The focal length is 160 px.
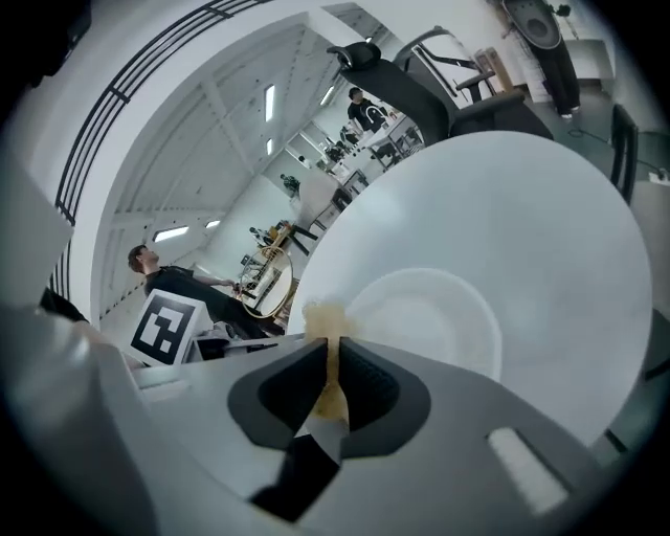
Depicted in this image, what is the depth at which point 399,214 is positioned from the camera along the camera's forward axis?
23.9 cm

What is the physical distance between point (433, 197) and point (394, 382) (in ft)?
0.756

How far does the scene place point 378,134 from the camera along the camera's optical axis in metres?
1.436

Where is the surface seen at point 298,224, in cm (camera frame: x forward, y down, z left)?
(106.7, -26.0, 25.2)

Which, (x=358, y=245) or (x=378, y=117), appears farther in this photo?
(x=378, y=117)

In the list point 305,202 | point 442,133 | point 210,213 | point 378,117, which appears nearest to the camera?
point 442,133

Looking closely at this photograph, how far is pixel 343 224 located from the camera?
14.60 inches

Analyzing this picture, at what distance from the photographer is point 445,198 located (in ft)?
0.584

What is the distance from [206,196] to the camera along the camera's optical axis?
8.837 ft

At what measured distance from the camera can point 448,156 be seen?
0.201 meters

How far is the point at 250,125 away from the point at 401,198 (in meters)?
3.430

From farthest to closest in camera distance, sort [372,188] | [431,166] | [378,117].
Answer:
1. [378,117]
2. [372,188]
3. [431,166]

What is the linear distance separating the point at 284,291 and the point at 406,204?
37.99 inches

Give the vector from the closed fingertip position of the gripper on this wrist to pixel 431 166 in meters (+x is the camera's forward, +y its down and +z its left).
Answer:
(0.118, -0.218, -0.175)

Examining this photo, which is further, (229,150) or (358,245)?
(229,150)

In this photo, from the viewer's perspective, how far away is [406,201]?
23.8cm

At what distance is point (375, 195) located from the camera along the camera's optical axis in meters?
0.328

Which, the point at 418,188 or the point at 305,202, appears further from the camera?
the point at 305,202

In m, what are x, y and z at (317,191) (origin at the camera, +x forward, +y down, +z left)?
(0.953, -0.451, 0.110)

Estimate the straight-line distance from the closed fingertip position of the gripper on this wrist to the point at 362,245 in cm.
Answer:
19.6

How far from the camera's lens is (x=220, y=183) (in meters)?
2.864

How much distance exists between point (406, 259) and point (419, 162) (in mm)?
215

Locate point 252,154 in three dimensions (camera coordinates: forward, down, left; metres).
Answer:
(3.032, -2.517, 1.924)

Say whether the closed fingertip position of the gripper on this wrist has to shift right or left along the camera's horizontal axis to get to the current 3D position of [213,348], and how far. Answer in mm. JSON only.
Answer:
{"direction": "left", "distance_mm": 106}

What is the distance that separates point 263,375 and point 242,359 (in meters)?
0.017

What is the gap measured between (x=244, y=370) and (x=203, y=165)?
3250 millimetres
